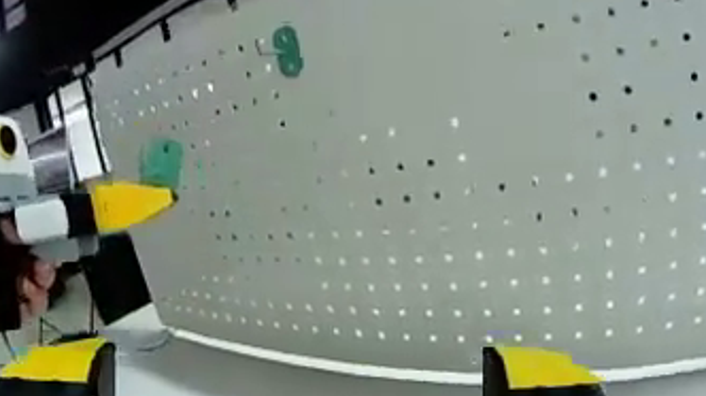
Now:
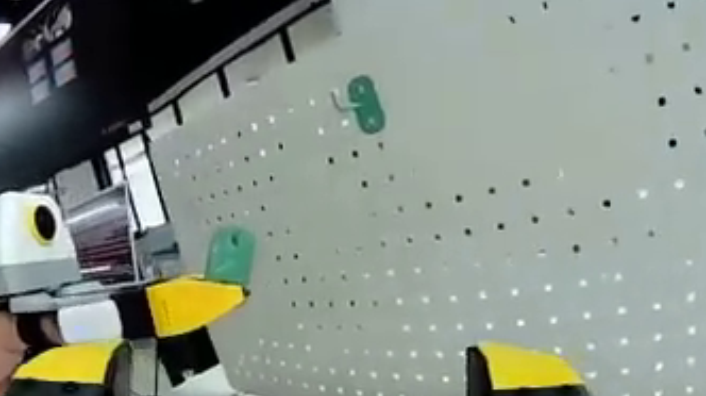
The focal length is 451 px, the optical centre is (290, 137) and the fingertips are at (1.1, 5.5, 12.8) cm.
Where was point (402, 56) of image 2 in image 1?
[332, 10]
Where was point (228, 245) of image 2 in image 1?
[160, 152]
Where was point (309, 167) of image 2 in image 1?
[235, 107]
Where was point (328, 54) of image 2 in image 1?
[258, 5]
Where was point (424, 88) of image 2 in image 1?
[350, 40]
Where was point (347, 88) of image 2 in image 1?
[272, 36]
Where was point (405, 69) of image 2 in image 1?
[332, 22]
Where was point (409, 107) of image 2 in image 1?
[330, 57]
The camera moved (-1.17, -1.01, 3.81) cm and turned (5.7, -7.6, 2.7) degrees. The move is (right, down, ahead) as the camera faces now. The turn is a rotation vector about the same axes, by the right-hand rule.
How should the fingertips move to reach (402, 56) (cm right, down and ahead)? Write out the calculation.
Match in image 1: (332, 10)
Lens distortion: too large to triangulate
Estimated depth ≈ 31.7 cm
Right of the camera ≈ 8.2 cm
Down from the camera ≈ -5.9 cm
Offset = (right, down, depth) − fingertips = (8.2, -5.9, 31.7) − (1.1, 5.5, 12.8) = (7.1, -11.4, 18.9) cm
If I closed now, would that point be between the fingertips? no
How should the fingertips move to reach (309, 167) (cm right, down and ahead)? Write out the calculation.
Match in image 1: (235, 107)
Lens distortion: small
Corrected for the turn = (235, 107) rotated by (-5.7, 7.6, -2.7) degrees = (295, 153)
Disparity in x = 295 − 309 = -14 px
Pixels from centre = 295 − 290 = 5 px
Depth = (focal length × move right − pixels from centre × move ahead) / disparity = (451 × (-1.17) − 5 × 3.81) / (-14) = (-527.67 − 19.05) / (-14) = -546.72 / (-14) = 39.1 cm
Right of the camera = (x − centre x) × depth / focal length = (309 − 290) × 39.1 / 451 = 1.6 cm
Down from the camera = (y − centre y) × depth / focal length = (167 − 137) × 39.1 / 451 = 2.6 cm
Offset = (right, down, depth) − fingertips = (1.6, 2.6, 39.1) − (1.1, 5.5, 12.8) = (0.5, -2.9, 26.3) cm
If I closed now, would that point be between the fingertips? no
